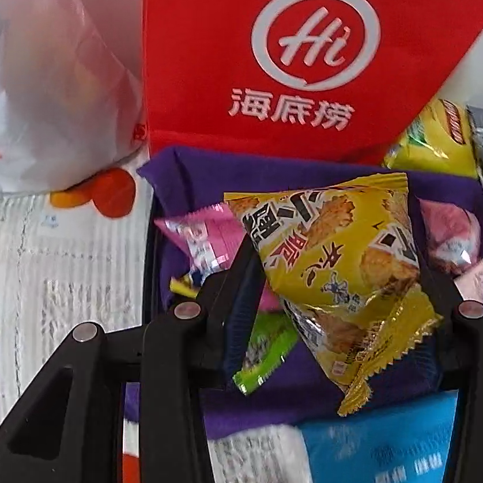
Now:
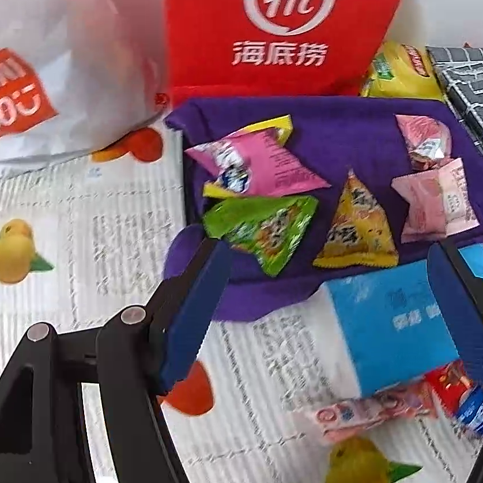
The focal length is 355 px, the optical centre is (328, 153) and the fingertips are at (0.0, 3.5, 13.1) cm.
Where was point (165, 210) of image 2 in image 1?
[126, 286]
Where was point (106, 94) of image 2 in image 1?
[62, 134]
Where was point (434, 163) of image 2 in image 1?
[456, 269]
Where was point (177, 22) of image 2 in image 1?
[157, 51]
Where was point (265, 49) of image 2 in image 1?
[273, 102]
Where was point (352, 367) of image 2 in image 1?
out of view
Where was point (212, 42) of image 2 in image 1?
[203, 83]
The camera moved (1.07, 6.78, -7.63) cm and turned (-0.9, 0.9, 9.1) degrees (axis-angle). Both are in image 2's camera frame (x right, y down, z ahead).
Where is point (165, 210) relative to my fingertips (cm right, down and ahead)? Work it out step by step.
In image 1: (126, 286)
Lens distortion: too large to triangulate
Depth by eye ≈ 29.6 cm
Right of the camera ≈ -14.7 cm
Down from the camera ≈ 5.2 cm
From the fingertips = (right, down, depth) - fingertips = (-14.7, 5.2, 29.6) - (0.0, 3.5, 13.1) = (-14.7, 1.7, 16.5) cm
Between the fingers? no
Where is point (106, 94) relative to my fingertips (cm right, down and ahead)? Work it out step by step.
In image 1: (62, 134)
Lens distortion: too large to triangulate
Depth by eye ≈ 27.3 cm
Right of the camera ≈ -20.0 cm
Down from the camera ≈ -5.3 cm
From the fingertips = (right, down, depth) - fingertips = (-20.0, -5.3, 27.3) - (0.0, 3.5, 13.1) = (-20.0, -8.8, 14.2) cm
Between the fingers? no
